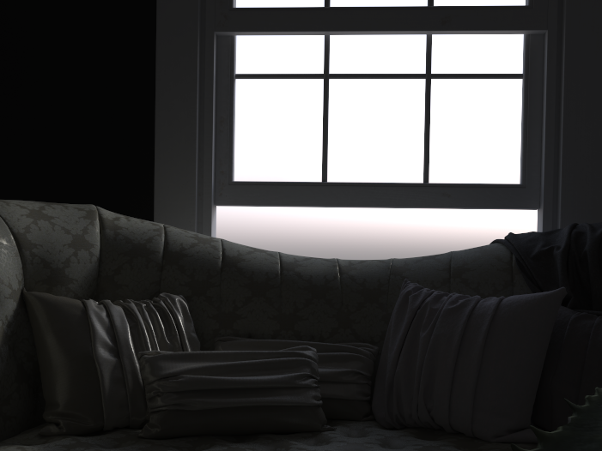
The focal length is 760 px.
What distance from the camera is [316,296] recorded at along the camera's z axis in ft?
8.50

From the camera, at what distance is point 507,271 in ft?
8.35

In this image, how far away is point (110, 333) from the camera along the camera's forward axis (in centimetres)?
225

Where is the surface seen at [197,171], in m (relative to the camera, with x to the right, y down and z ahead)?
(-0.43, -0.23, 3.22)

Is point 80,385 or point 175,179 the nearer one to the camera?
point 80,385

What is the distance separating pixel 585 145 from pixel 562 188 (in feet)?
0.63

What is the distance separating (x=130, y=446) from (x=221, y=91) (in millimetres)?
1760

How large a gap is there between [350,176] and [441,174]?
0.38 m

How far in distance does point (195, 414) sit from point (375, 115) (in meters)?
1.67

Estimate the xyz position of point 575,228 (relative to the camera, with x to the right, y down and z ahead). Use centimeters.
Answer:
(94, 1, 262)

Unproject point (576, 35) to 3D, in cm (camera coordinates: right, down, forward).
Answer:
(110, -76, 309)

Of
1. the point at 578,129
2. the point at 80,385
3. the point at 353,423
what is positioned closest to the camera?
the point at 80,385

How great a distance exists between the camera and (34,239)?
2396 millimetres

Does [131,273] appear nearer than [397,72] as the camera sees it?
Yes

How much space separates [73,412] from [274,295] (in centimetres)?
79

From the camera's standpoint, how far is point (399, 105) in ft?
10.7

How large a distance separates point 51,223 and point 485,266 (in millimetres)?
1446

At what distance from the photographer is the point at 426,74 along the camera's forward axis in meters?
3.24

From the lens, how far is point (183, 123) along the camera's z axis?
3210 millimetres

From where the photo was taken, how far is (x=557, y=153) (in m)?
3.12

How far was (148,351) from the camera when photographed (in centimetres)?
219

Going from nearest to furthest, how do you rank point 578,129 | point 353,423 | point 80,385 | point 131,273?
point 80,385 → point 353,423 → point 131,273 → point 578,129

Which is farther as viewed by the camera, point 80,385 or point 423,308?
point 423,308
